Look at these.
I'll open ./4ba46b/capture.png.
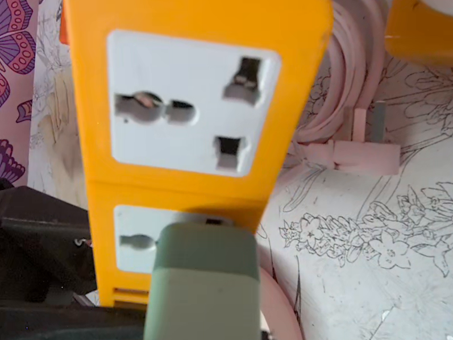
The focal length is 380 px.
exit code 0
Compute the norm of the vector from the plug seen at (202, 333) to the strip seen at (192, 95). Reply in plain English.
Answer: Around 4.7 cm, point to point.
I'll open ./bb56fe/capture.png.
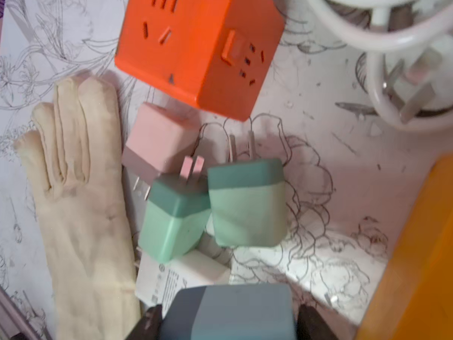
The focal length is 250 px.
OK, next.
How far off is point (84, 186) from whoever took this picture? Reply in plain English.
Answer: I'd estimate 21.6 cm.
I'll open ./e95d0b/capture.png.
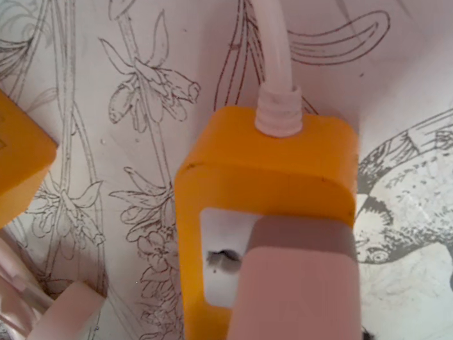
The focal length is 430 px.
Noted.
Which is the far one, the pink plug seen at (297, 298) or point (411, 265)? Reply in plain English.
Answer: Point (411, 265), it's more distant.
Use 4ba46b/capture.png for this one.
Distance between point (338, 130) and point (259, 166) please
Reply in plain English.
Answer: Looks like 16.7 cm.
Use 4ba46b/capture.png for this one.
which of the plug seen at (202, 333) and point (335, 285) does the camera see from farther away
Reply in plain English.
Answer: Point (335, 285), by depth.
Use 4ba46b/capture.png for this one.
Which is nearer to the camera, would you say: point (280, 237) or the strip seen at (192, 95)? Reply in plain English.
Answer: The strip seen at (192, 95) is nearer.
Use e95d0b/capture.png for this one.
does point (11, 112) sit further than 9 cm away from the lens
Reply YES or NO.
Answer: YES
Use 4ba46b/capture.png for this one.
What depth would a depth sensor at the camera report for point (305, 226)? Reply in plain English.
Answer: 26.8 cm, roughly.
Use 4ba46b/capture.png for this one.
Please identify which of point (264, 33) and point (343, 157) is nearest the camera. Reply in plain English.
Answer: Point (264, 33) is closer to the camera.
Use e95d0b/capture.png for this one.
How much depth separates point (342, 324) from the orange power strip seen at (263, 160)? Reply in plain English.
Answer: The gap is 2.4 cm.
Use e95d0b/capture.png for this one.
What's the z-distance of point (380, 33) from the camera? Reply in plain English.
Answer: The camera is 11.8 cm from point (380, 33).
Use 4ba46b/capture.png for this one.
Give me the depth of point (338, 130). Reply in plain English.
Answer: Around 24.8 cm.
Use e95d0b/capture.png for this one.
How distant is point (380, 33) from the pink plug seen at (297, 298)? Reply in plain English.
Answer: My estimate is 7.5 cm.
